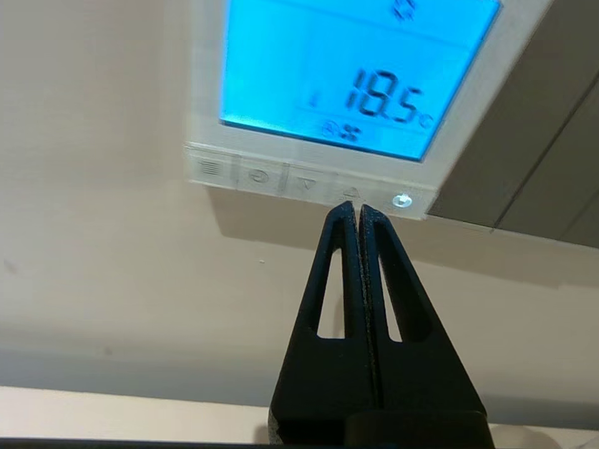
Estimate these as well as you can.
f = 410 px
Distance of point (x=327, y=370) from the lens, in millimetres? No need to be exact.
75 mm
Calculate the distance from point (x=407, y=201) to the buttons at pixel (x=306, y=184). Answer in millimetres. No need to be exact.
36 mm
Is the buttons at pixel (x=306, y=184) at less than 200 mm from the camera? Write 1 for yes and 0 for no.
1
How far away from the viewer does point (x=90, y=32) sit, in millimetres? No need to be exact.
123 mm
